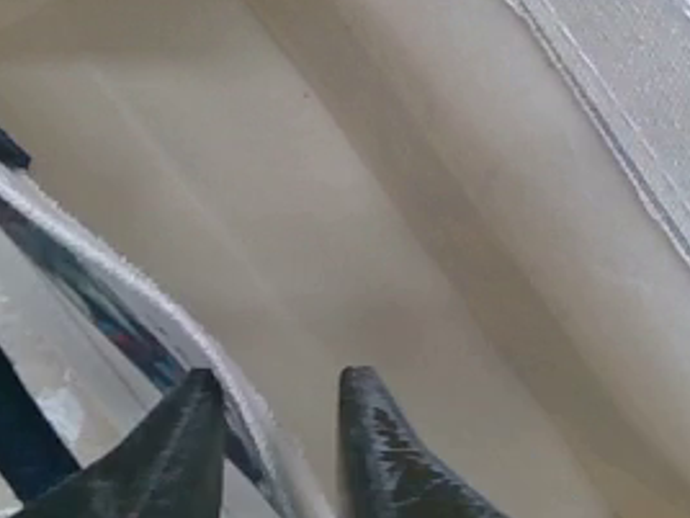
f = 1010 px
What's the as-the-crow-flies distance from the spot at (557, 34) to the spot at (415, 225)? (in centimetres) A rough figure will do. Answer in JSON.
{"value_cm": 22}
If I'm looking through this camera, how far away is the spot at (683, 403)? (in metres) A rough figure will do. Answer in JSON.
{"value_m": 0.21}
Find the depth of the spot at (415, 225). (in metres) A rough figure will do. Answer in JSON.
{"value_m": 0.38}
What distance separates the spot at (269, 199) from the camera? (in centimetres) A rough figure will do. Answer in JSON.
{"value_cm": 38}
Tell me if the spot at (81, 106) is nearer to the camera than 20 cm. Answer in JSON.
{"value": false}
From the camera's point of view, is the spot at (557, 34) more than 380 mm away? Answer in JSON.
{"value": false}
